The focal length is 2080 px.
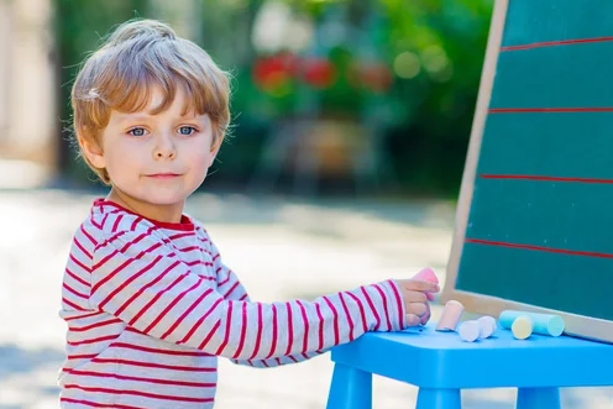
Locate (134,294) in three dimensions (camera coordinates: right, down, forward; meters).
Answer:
(-0.32, 0.17, 3.83)

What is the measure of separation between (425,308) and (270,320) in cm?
33

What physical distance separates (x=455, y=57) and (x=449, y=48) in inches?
8.8

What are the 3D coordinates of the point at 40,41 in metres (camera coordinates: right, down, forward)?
(-4.34, -2.66, 33.79)

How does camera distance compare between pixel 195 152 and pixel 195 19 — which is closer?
pixel 195 152

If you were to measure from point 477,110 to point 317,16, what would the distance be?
968 inches

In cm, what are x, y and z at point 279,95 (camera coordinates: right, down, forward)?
(-37, -152, 2909)

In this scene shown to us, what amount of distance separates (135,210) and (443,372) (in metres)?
0.87

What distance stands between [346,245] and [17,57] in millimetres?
21828

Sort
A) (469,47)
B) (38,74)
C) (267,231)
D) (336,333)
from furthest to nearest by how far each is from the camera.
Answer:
(38,74), (469,47), (267,231), (336,333)

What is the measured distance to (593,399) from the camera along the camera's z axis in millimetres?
8376

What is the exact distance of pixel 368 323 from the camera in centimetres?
382

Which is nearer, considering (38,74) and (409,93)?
(409,93)

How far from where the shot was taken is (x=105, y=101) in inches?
158

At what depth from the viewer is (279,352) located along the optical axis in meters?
3.80

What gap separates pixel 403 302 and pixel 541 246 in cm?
64

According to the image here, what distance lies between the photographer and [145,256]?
3.87 metres

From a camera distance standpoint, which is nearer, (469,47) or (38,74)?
(469,47)

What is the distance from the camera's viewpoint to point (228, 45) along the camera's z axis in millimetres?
32292

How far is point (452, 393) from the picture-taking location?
3543mm

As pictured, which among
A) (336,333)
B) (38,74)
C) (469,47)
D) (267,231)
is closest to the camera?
(336,333)

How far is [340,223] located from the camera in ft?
72.3

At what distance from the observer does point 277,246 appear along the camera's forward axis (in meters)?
17.6
